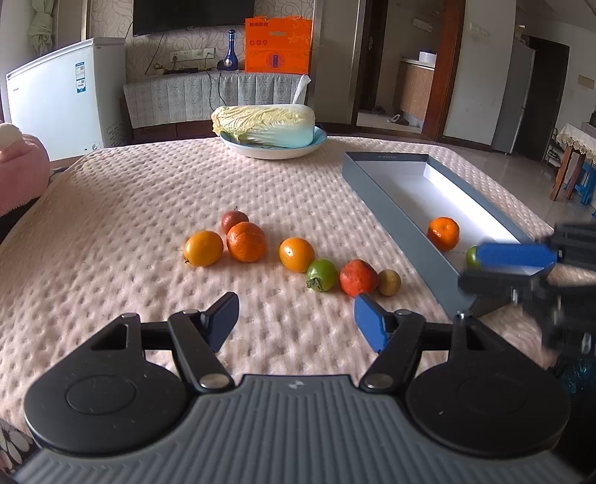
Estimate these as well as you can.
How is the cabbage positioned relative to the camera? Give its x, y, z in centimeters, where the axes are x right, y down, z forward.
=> -4.5, -19.2, 46.6
